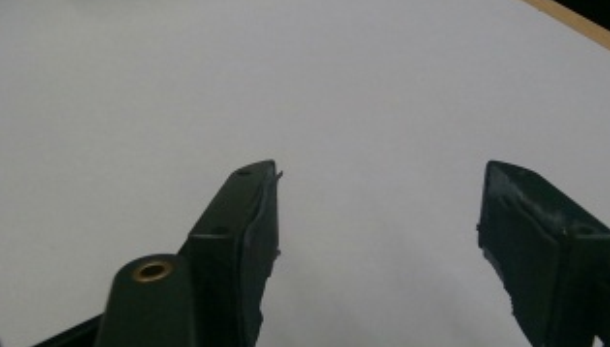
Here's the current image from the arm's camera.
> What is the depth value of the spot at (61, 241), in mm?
About 166 mm.
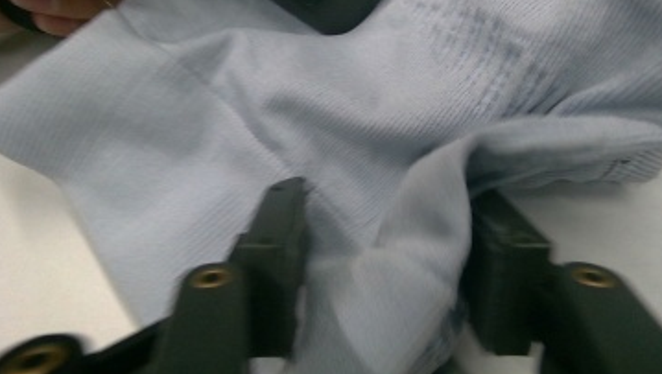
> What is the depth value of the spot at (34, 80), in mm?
About 128 mm.
